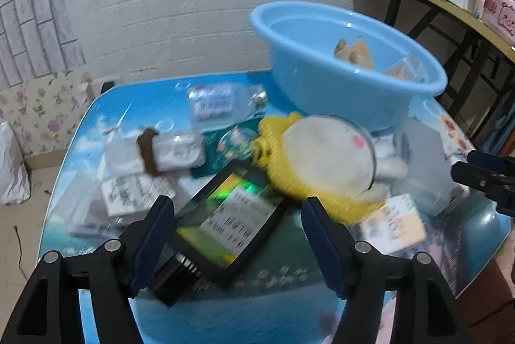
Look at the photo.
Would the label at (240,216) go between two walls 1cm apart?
no
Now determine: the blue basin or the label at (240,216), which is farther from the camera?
the blue basin
